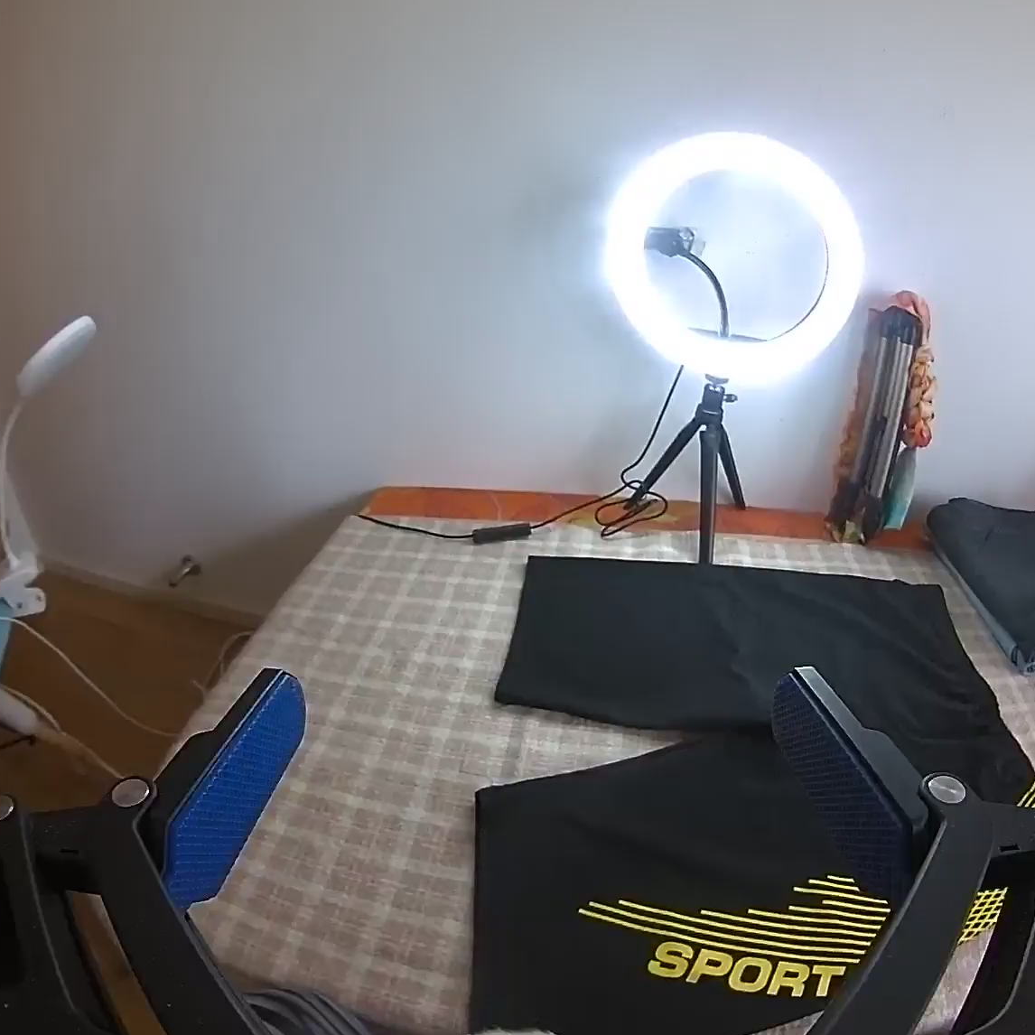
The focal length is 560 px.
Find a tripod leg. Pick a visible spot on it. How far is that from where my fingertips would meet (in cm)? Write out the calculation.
Where the fingertips would meet: pixel (540, 656), depth ≈ 13.1 cm
Tripod leg: pixel (713, 430), depth ≈ 58.6 cm
Ahead = object depth - fingertip depth = 58.6 - 13.1 = 45.5 cm
Right of the fingertips ≈ 18.7 cm
Down from the fingertips ≈ -12.3 cm
Total distance = √(ahead² + right² + down²) = √(45.5² + 18.7² + (-12.3)²) = 50.7 cm
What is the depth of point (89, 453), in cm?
86.0
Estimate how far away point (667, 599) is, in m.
0.527
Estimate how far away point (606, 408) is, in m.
0.678
